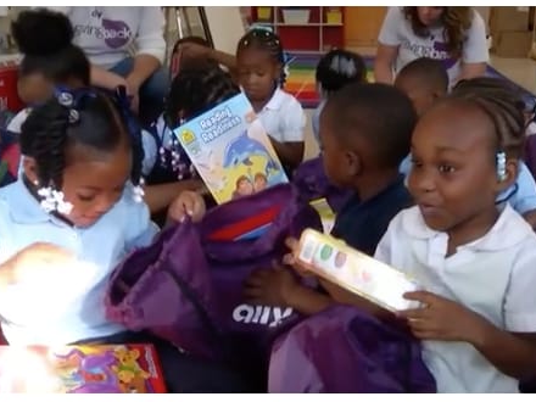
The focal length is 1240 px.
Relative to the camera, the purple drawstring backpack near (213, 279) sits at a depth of 1.97 m.
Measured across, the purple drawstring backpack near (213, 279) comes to 0.34 m.
